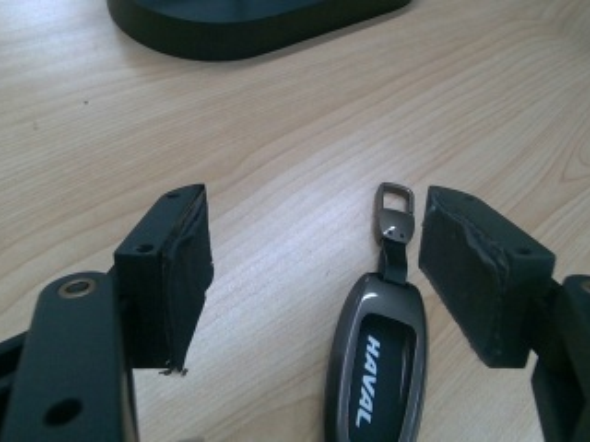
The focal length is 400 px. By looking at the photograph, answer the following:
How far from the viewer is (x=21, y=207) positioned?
199 millimetres

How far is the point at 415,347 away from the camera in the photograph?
17.6cm

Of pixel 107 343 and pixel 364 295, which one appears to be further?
pixel 364 295

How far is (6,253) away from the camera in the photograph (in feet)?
0.609

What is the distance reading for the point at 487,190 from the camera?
253 mm

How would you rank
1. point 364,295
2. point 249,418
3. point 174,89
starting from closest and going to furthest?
1. point 249,418
2. point 364,295
3. point 174,89

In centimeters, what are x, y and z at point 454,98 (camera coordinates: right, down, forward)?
(11.9, -9.1, 29.8)

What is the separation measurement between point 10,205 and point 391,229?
7.74 inches

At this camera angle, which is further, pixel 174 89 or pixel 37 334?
pixel 174 89

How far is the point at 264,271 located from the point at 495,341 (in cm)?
13.4

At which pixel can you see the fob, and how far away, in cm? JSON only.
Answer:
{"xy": [378, 354], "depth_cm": 17.4}

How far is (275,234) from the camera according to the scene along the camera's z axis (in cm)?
21.3

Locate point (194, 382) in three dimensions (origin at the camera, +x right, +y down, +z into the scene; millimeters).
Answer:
(-43, 69, 169)

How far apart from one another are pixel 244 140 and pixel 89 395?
206 millimetres

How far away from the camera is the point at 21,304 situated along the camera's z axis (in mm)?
174

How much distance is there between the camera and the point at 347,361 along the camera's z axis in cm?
17.2

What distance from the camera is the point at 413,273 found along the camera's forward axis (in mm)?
214

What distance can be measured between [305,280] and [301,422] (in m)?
0.065
